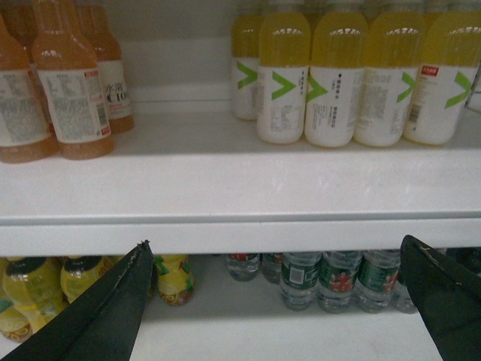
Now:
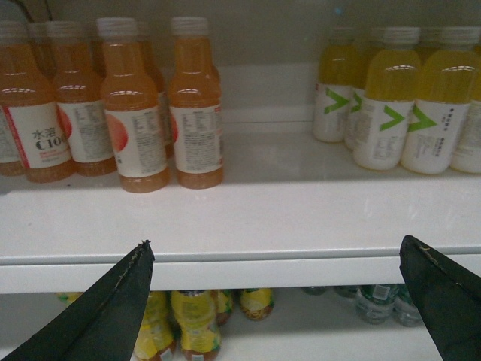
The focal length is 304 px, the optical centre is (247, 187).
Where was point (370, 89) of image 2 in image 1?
[262, 56]
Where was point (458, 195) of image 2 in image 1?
[348, 166]
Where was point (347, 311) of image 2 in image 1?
[272, 298]
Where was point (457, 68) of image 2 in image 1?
[343, 30]
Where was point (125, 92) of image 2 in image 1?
out of view
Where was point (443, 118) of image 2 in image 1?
[333, 84]
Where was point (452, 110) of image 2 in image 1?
[340, 75]
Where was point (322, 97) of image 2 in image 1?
[234, 71]
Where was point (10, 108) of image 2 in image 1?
out of view
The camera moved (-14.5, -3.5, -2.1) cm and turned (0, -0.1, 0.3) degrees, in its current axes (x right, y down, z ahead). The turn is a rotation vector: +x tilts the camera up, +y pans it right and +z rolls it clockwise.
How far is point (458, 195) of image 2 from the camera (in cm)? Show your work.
Match in image 1: (348, 166)
Lens distortion: small
With the camera's turn undone = (348, 166) rotated by (0, 0.1, -0.3) degrees = (348, 165)
Parallax in x = 348 - 458 = -110 px
Pixels from centre = 348 - 247 = 101 px
Depth = (focal length * move right - pixels from centre * move ahead) / parallax = (304 * (-14.5) - 101 * (-2.1)) / (-110) = (-4408 - (-212.1)) / (-110) = -4195.9 / (-110) = 38.1 cm
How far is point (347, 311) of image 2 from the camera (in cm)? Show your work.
Match in image 1: (272, 298)
Lens distortion: small
With the camera's turn undone = (272, 298) rotated by (0, 0.1, -0.3) degrees = (273, 298)
Parallax in x = 273 - 347 = -74 px
Pixels from centre = 273 - 247 = 26 px
Depth = (focal length * move right - pixels from centre * move ahead) / parallax = (304 * (-14.5) - 26 * (-2.1)) / (-74) = (-4408 - (-54.6)) / (-74) = -4353.4 / (-74) = 58.8 cm
